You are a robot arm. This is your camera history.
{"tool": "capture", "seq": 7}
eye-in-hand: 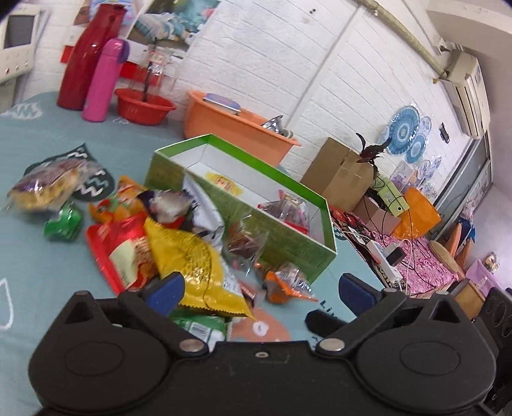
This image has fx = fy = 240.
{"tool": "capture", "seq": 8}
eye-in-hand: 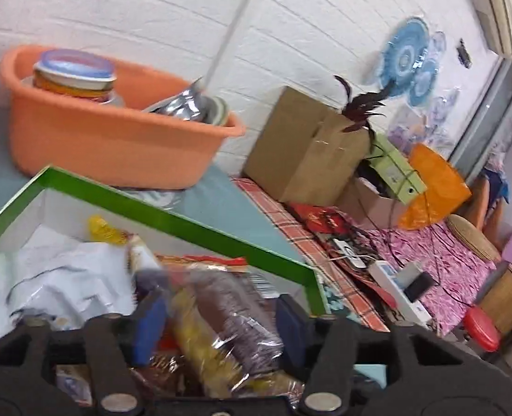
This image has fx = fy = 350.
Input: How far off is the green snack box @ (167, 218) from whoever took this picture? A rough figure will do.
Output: 0.30 m
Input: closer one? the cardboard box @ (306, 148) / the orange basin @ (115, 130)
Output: the orange basin
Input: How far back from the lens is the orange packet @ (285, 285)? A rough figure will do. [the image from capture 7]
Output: 0.25 m
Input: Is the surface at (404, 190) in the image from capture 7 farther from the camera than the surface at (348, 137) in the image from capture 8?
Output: yep
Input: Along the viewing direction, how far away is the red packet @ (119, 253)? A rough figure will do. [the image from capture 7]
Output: 0.18 m
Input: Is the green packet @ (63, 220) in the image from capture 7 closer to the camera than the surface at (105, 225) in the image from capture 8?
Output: yep
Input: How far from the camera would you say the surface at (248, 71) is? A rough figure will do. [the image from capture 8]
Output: 0.71 m
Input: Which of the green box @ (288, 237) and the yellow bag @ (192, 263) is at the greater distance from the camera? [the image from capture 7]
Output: the green box
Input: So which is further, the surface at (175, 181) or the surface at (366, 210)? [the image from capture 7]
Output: the surface at (366, 210)
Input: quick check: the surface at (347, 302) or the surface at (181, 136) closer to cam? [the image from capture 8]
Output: the surface at (181, 136)
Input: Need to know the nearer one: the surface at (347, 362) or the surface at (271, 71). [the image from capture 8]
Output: the surface at (347, 362)
